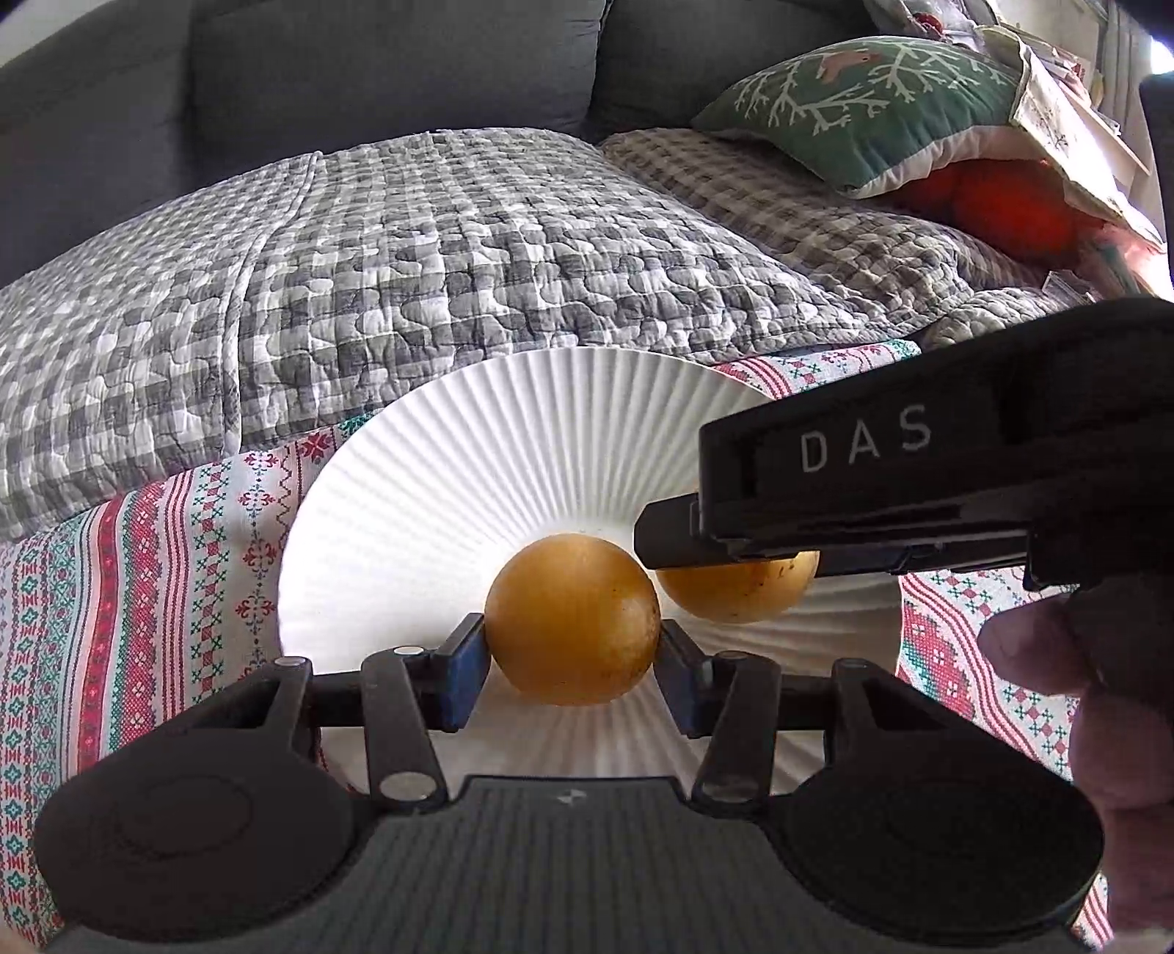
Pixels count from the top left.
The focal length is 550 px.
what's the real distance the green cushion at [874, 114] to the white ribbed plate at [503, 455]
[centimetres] 43.2 cm
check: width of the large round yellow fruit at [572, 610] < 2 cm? Nope
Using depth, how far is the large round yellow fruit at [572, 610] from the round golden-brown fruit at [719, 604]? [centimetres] 4.7 cm
